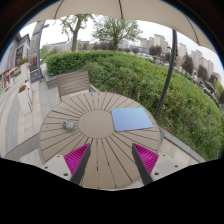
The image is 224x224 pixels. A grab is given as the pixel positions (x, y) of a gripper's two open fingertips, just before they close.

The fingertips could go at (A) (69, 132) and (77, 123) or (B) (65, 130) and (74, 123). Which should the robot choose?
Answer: B

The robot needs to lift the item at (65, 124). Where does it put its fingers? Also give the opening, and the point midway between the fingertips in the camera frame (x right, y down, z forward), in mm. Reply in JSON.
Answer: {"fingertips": [[65, 129], [72, 121]], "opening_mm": 74, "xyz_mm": [-263, 84, 485]}

